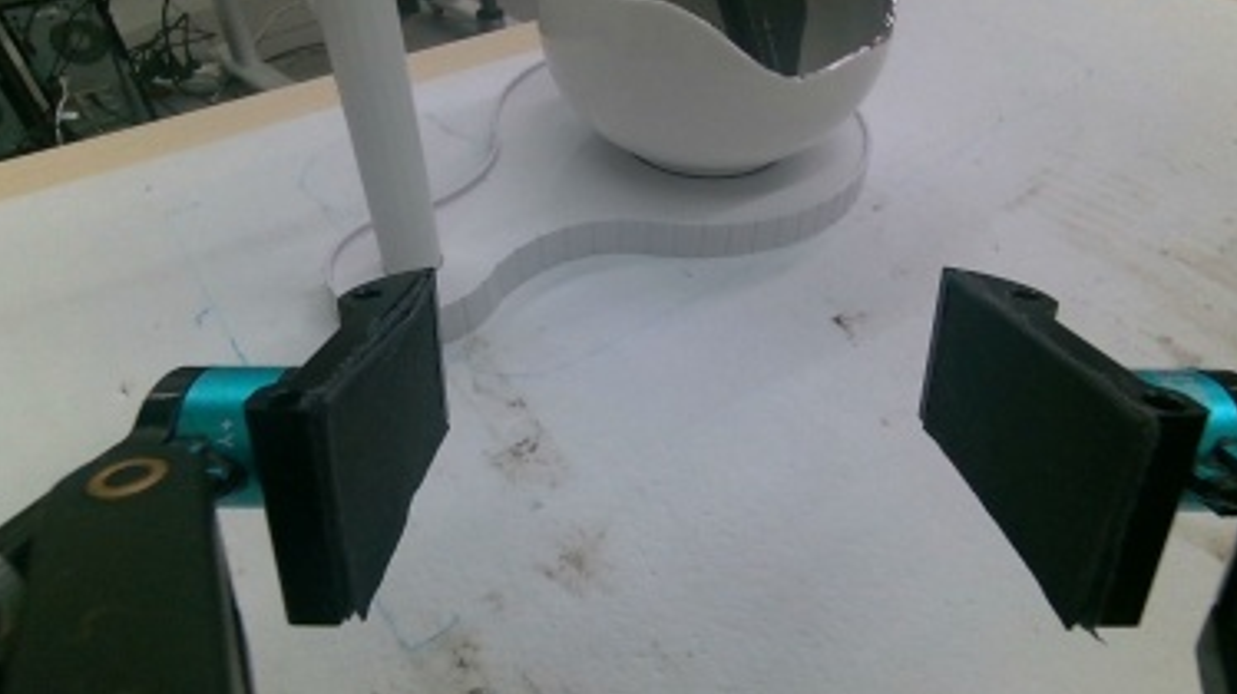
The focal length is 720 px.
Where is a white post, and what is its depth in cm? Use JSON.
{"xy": [405, 229], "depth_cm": 23.0}
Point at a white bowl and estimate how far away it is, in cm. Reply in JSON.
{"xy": [666, 87], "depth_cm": 23.8}
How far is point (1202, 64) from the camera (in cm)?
42.5
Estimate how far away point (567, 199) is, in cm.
27.6
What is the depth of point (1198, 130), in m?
0.365
